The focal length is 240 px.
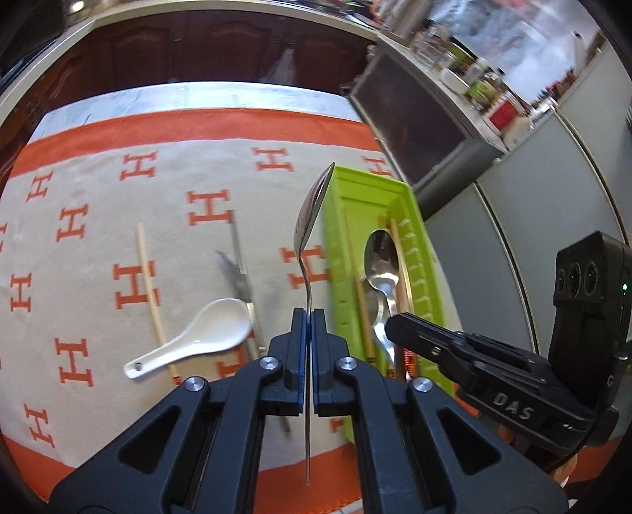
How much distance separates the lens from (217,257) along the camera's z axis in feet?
0.73

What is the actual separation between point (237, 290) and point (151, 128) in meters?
0.26

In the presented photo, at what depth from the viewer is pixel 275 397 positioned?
68 millimetres

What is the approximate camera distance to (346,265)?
0.707ft

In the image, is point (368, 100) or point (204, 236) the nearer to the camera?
point (204, 236)

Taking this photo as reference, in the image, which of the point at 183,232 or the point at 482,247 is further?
the point at 482,247

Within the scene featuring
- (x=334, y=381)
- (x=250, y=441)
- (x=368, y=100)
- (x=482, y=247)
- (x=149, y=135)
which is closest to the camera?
(x=250, y=441)

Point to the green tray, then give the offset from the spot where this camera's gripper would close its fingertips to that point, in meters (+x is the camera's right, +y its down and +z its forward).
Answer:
[347,252], offset (0.034, -0.031, 0.089)

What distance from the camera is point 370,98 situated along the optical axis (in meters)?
0.83

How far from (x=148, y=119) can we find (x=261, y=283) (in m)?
0.29

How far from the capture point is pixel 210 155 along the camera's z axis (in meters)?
0.27

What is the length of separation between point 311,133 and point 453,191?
544 mm

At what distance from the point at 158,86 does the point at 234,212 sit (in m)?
0.33

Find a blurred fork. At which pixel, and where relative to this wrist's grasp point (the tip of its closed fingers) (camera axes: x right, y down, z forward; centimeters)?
(236, 276), offset (-6.9, -0.8, 9.2)

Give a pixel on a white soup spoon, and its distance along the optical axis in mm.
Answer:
(197,335), 183 mm

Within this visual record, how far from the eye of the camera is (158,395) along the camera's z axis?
150 millimetres

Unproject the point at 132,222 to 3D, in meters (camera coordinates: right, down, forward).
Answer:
(-0.185, -0.027, 0.204)

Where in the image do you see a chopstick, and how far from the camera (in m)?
(148, 285), 0.188 m

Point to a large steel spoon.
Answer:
(310, 221)

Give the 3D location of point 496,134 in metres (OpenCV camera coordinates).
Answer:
(0.616, -0.375, 0.558)

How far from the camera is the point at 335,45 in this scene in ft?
2.34

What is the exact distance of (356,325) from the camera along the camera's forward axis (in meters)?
0.20
